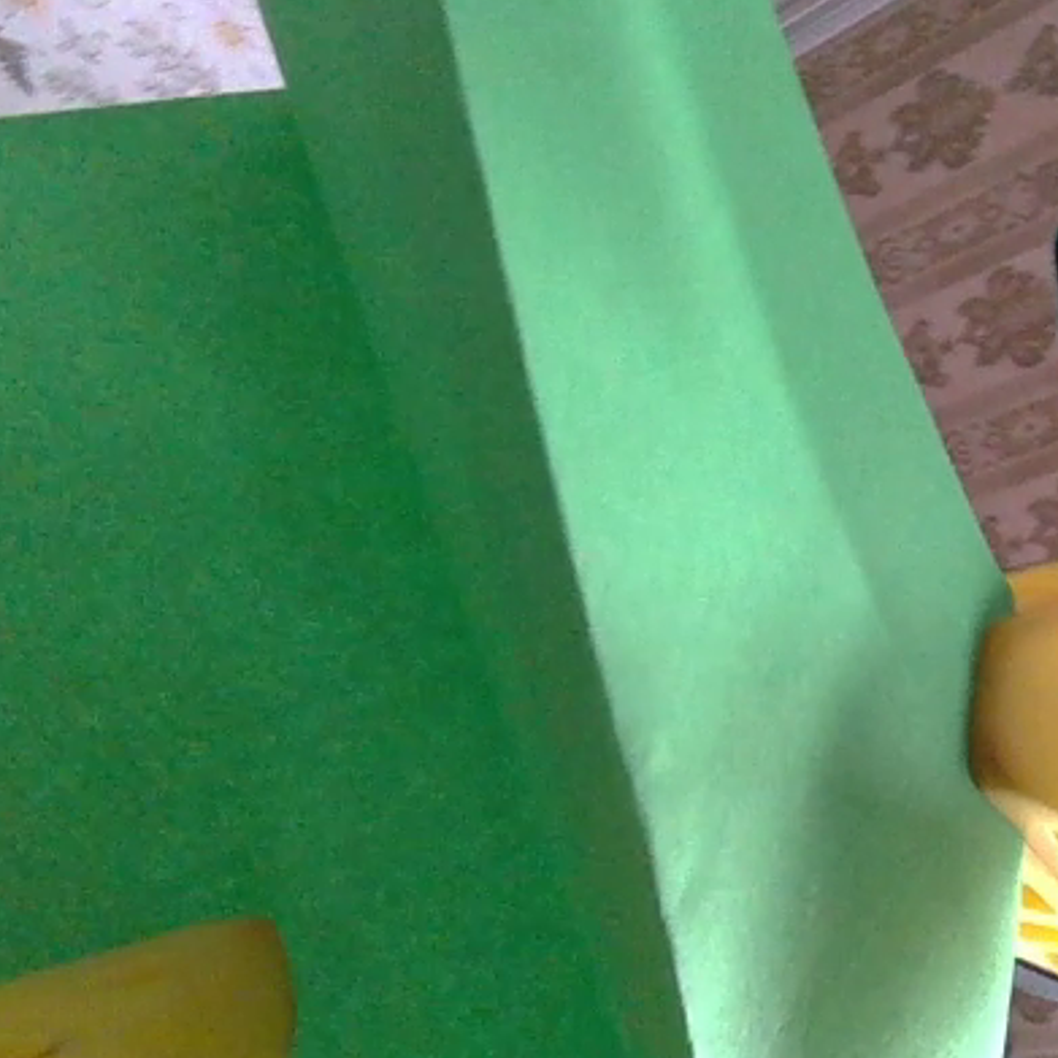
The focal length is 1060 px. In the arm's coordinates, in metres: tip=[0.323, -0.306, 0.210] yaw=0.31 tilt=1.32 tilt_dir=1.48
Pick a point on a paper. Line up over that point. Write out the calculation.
Paper: pixel (345, 604)
Going straight down, the gripper lands at: (695, 961)
Error right in the image ≈ -0.033 m
Error up in the image ≈ 0.026 m
Image right, in the arm's axes = (cos(yaw), sin(yaw)) = (cos(0.31), sin(0.31)) = (0.952, 0.305)
Image up, in the arm's axes = (-sin(yaw), cos(yaw)) = (-0.305, 0.952)
Move = error right * image right + error up * image up = -0.033 * (0.952, 0.305) + 0.026 * (-0.305, 0.952) = (-0.039, 0.015) m
New position = tip + move = (0.323, -0.306) + (-0.039, 0.015) = (0.284, -0.291) m
Distance to move = sqrt((-0.039)^2 + 0.015^2) = 0.042 m
Already lined up (within 0.02 m)? 0.042 >= 0.02, so no
